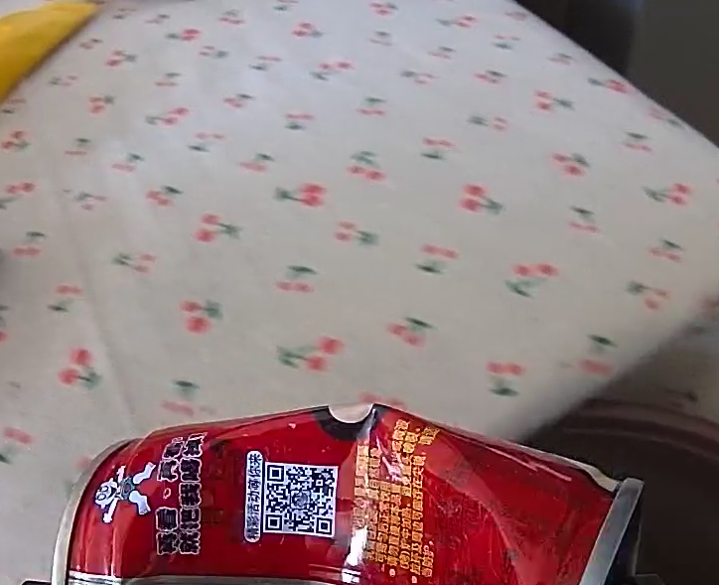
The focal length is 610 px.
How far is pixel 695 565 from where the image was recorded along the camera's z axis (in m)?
0.263

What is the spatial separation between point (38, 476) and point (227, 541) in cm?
13.9

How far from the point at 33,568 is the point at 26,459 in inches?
1.50

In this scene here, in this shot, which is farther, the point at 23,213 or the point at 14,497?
the point at 23,213

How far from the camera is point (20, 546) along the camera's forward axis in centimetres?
18.6

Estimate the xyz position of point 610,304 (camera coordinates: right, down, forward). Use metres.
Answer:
(0.084, 0.003, 0.227)

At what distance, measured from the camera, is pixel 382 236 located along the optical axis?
25.4 cm

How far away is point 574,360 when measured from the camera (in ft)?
0.706

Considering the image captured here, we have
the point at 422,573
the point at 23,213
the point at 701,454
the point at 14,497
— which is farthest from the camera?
the point at 23,213

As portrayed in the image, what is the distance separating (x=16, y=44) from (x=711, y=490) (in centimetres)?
39.5

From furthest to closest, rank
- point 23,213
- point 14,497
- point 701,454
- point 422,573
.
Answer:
point 23,213, point 701,454, point 14,497, point 422,573

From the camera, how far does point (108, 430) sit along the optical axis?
21.0 centimetres

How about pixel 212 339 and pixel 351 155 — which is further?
pixel 351 155

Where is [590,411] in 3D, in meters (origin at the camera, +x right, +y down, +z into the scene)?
(0.078, 0.039, 0.227)

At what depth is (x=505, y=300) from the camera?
0.232 meters

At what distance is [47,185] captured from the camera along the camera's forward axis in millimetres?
291

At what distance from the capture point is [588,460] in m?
0.234

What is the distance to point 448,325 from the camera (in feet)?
0.744

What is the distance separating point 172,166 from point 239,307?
3.43 inches

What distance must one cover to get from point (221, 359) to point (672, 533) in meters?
0.193

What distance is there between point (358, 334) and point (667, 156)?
155 mm

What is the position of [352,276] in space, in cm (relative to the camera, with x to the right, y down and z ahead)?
(-0.3, -0.5, 24.3)

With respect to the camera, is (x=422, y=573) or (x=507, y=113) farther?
(x=507, y=113)
